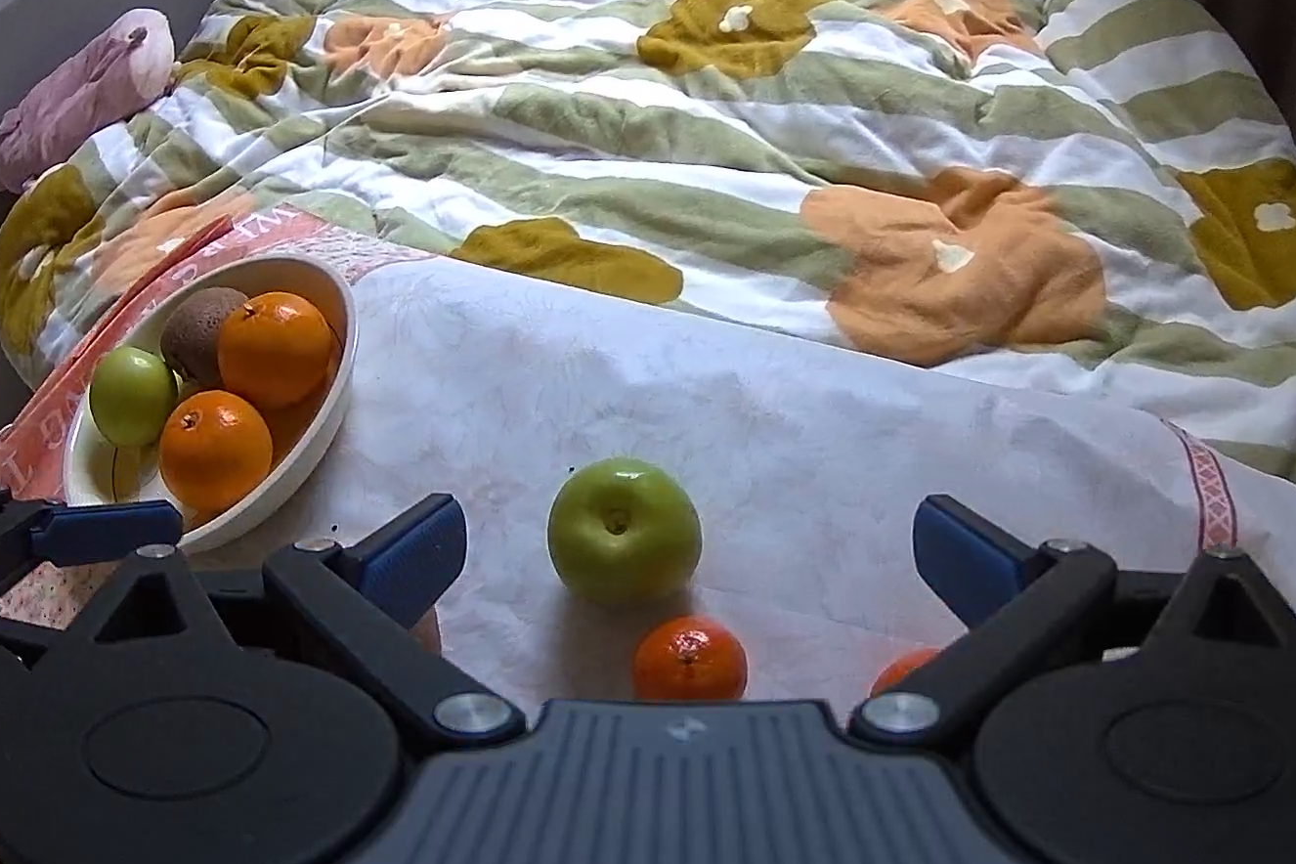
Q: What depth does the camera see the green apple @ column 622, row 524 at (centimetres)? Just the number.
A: 23.8
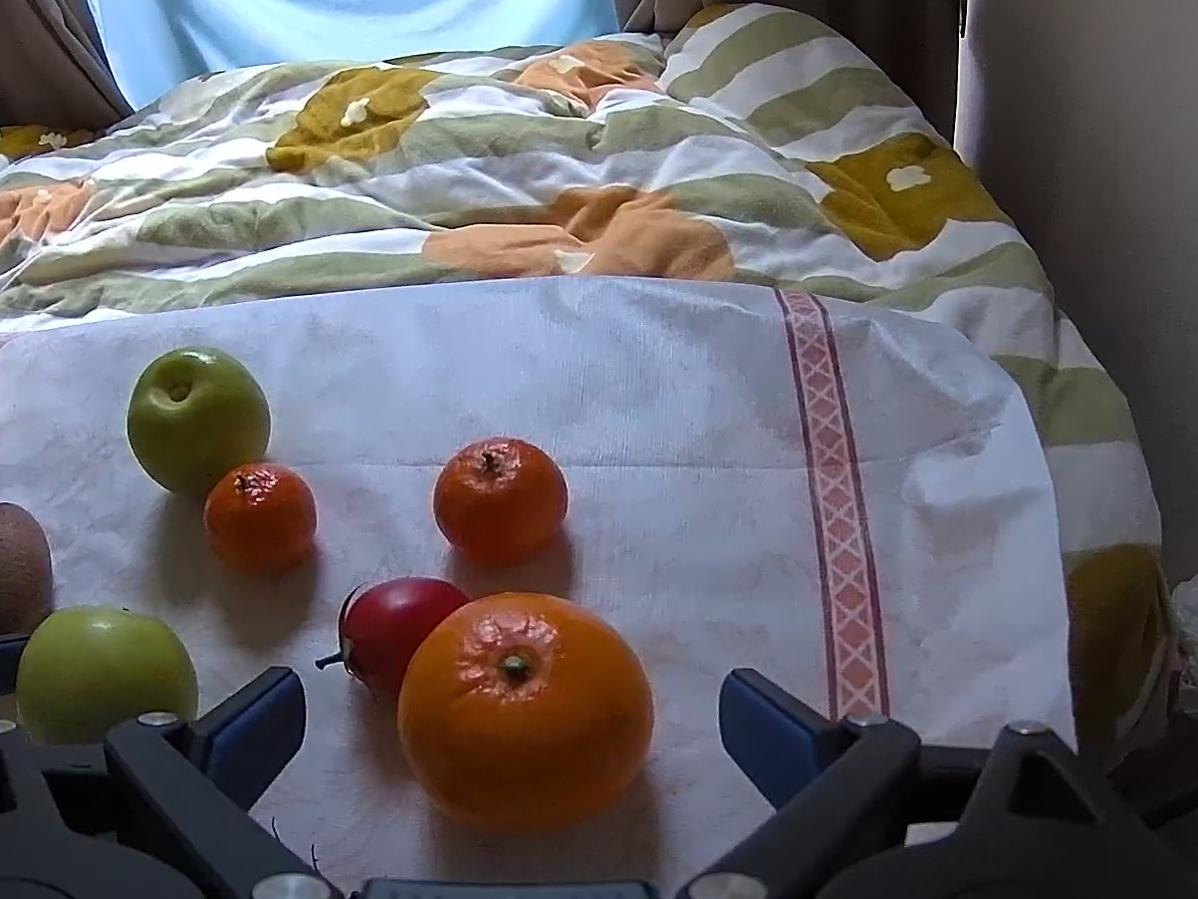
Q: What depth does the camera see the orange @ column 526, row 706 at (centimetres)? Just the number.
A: 15.2
